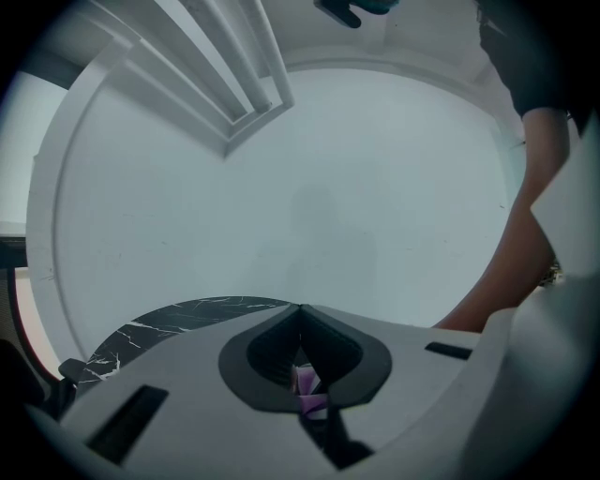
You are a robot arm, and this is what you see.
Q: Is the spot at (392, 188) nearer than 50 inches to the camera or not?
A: Yes.
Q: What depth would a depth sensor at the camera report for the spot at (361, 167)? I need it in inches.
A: It's 29.3 inches away.
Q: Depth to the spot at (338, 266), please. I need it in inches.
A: Somewhere near 31.3 inches.
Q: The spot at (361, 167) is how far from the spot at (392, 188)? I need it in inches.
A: About 8.7 inches apart.
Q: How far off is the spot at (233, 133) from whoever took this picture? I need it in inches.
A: Depth: 35.6 inches.
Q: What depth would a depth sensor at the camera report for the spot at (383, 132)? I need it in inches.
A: I'd say 27.3 inches.
